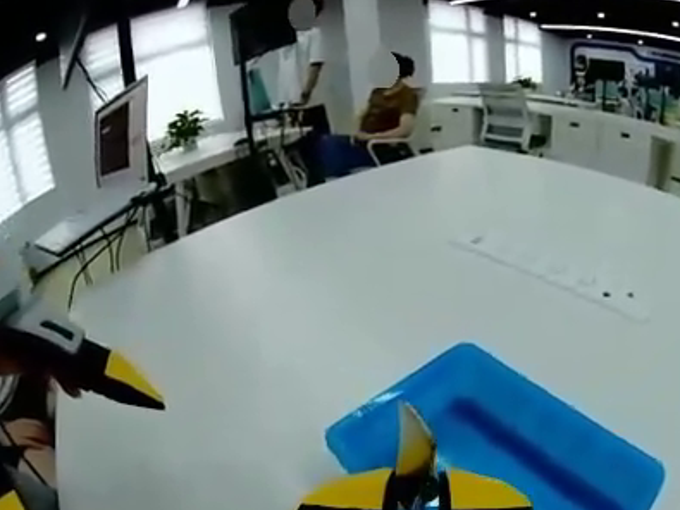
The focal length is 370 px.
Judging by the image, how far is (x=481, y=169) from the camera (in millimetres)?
799

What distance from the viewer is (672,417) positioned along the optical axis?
6.87 inches

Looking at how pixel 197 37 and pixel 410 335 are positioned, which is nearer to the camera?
pixel 410 335

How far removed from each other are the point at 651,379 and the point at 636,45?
20.622 feet

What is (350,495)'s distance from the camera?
0.077 metres

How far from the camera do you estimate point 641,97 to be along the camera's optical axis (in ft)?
10.720

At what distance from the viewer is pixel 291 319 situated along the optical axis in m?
0.394

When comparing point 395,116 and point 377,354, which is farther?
point 395,116

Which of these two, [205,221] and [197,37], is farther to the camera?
[197,37]

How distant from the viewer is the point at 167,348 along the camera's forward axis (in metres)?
0.384

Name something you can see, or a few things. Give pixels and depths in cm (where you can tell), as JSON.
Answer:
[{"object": "container", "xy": [565, 457], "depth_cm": 17.0}, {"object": "tweezers", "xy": [414, 445]}]

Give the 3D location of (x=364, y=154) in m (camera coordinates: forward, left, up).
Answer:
(2.144, -0.129, 0.609)

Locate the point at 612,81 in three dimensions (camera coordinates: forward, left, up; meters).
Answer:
(3.052, -3.029, 2.190)

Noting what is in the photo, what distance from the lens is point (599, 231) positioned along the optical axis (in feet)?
1.499

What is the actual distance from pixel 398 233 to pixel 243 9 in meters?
1.814

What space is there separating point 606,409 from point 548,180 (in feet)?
2.048

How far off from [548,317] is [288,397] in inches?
10.32

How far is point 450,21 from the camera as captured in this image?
4.123 meters
